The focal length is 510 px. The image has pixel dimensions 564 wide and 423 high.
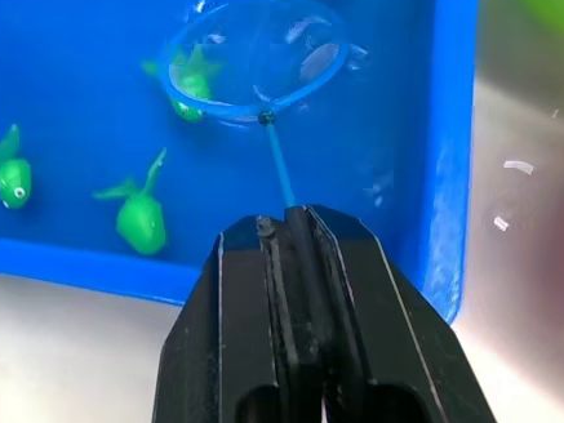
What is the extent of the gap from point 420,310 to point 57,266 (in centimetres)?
11.6

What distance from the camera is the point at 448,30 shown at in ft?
0.445

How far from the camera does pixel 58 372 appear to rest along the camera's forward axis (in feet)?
0.665

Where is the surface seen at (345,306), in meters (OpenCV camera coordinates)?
(0.008, 0.012, 0.064)

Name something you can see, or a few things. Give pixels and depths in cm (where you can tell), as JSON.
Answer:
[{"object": "green fish", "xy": [182, 78], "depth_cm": 19.1}, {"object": "net", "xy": [256, 53]}]

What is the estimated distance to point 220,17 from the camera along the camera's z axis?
202 millimetres

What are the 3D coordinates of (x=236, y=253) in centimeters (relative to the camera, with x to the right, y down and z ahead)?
(-0.6, 0.6, 7.2)

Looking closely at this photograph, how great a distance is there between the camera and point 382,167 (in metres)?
0.182

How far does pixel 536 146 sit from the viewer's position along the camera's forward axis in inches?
7.52

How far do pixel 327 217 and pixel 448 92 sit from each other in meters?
0.069

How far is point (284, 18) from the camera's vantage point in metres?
0.195

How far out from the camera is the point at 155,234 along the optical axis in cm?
17.9

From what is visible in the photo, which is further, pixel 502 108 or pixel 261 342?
pixel 502 108

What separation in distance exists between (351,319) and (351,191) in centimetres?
11.8

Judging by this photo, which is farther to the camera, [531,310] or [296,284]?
[531,310]

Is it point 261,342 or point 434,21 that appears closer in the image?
point 261,342

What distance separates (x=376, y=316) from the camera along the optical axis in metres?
0.062

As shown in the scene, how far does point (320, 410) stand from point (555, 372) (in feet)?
0.455
